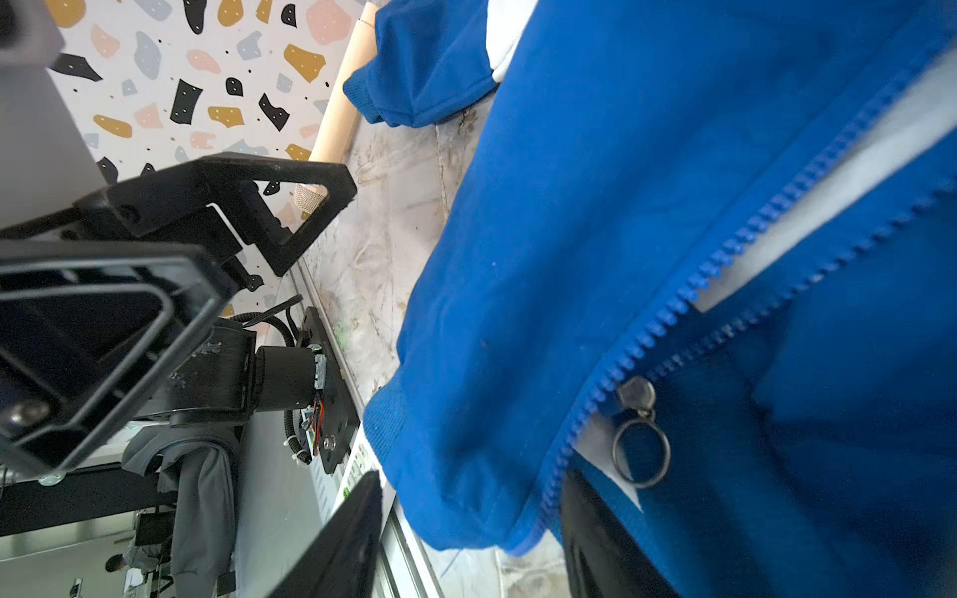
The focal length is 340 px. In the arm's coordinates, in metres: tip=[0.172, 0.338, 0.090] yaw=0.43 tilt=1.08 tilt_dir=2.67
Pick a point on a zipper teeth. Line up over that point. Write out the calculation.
Zipper teeth: pixel (676, 306)
Going straight down, the gripper lands at: (521, 476)
Offset right in the image ~ 0.052 m
Offset up in the image ~ 0.043 m
Image right, in the arm's axes = (cos(yaw), sin(yaw)) = (cos(0.43), sin(0.43)) = (0.909, 0.417)
Image up, in the arm's axes = (-sin(yaw), cos(yaw)) = (-0.417, 0.909)
Move = offset right * image right + offset up * image up = 0.052 * (0.909, 0.417) + 0.043 * (-0.417, 0.909) = (0.029, 0.061) m
Goal = tip + move = (0.172, 0.338) + (0.029, 0.061) = (0.201, 0.399) m
Length of the move = sqrt(0.029**2 + 0.061**2) = 0.068 m
Lined up before the move (within 0.02 m)? 0.068 >= 0.02, so no
